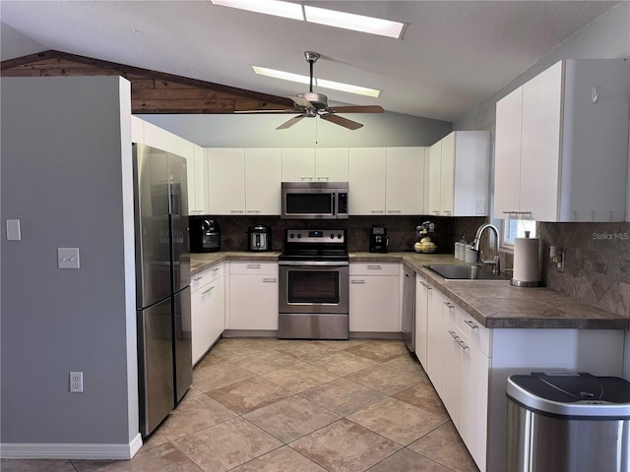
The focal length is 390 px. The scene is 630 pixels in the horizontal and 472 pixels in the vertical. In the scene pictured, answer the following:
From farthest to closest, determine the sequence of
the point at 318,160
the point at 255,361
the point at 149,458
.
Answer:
the point at 318,160, the point at 255,361, the point at 149,458

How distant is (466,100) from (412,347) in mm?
2349

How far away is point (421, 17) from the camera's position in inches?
85.4

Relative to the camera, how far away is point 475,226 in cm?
382

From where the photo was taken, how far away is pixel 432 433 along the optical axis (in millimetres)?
2426

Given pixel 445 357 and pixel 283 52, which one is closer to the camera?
pixel 445 357

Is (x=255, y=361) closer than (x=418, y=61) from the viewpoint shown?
No

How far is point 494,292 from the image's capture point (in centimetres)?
231

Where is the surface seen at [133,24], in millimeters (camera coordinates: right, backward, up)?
(-1479, -3188, 1727)

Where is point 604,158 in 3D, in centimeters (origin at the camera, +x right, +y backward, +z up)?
(133, -179, 35)

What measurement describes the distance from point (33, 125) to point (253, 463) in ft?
7.19

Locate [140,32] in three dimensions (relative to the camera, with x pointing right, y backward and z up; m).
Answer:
(-1.50, -3.37, 1.75)

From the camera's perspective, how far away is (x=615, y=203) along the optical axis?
1.80 metres

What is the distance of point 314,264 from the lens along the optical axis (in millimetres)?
4090

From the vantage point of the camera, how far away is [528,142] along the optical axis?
210 cm

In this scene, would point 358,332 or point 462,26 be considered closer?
point 462,26

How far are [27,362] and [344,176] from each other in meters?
3.26

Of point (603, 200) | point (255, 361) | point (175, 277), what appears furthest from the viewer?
point (255, 361)

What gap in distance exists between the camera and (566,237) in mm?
2273

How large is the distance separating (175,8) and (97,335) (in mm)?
2214

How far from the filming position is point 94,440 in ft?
7.21

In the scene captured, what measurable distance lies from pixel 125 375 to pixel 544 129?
2.55 m

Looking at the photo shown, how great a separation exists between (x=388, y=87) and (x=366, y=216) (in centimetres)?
160
